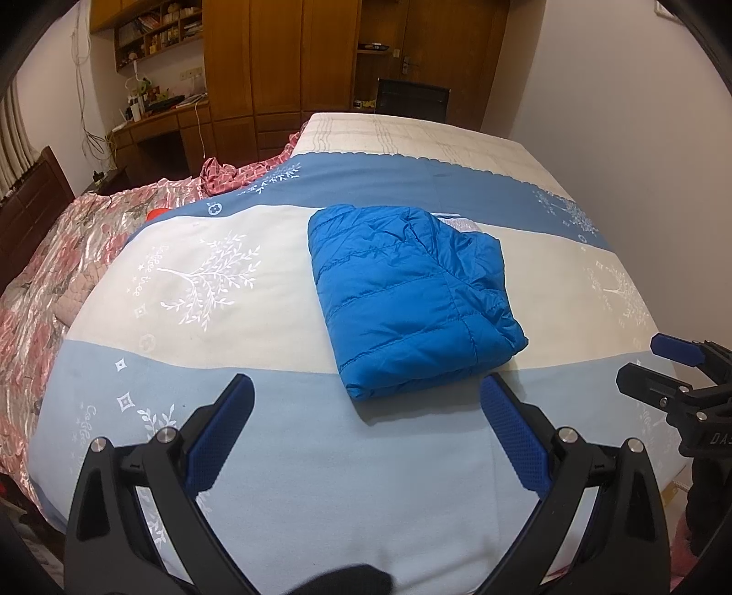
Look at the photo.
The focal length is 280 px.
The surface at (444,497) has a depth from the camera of twenty-six centimetres.
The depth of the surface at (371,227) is forty centimetres.
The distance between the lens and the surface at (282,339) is thirty-seven centimetres.
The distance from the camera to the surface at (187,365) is thirty-three centimetres.
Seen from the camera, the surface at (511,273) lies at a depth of forty-nine centimetres.
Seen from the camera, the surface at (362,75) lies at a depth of one hundred eighty-eight centimetres.
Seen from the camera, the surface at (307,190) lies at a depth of fifty-eight centimetres.
